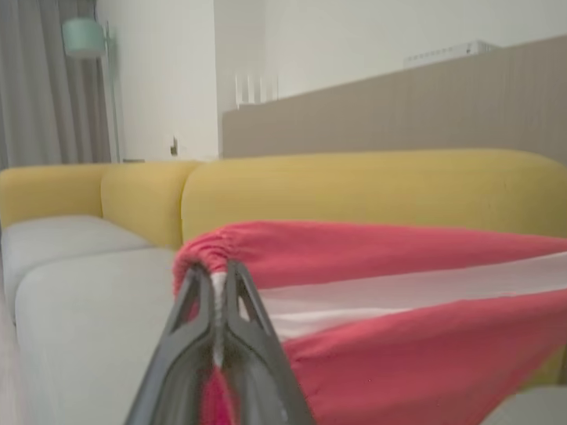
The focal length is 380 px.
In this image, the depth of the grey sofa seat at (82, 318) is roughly 73cm.
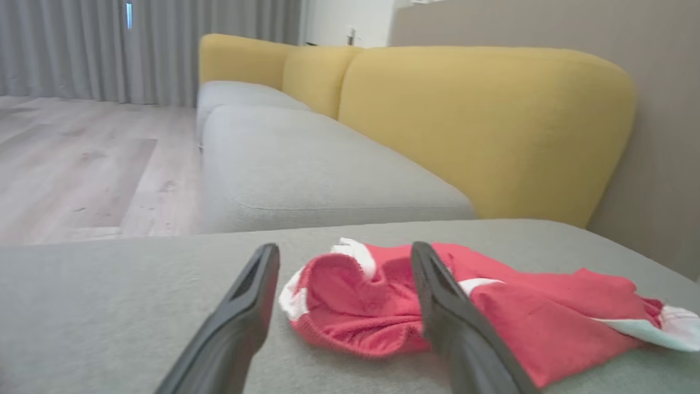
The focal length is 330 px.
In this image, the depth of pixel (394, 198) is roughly 68cm.
